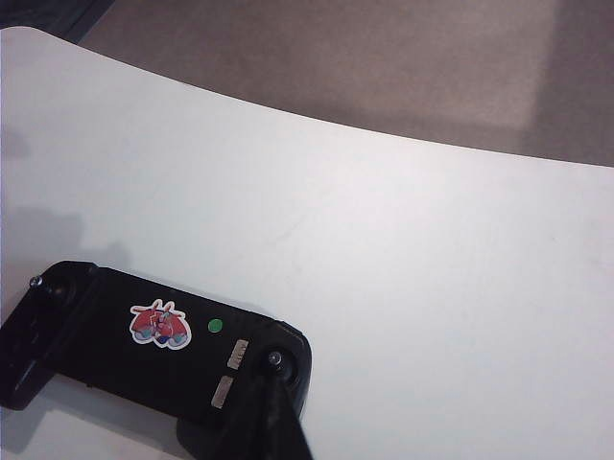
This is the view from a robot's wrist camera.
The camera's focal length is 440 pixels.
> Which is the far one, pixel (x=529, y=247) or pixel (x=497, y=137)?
pixel (x=497, y=137)
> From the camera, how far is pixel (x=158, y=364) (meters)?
~0.30 m
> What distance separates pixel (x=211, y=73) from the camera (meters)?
~1.57 m
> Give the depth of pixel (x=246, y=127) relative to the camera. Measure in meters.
~0.42 m
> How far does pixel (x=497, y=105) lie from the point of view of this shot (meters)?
~1.43 m
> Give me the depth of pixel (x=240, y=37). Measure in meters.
~1.64 m
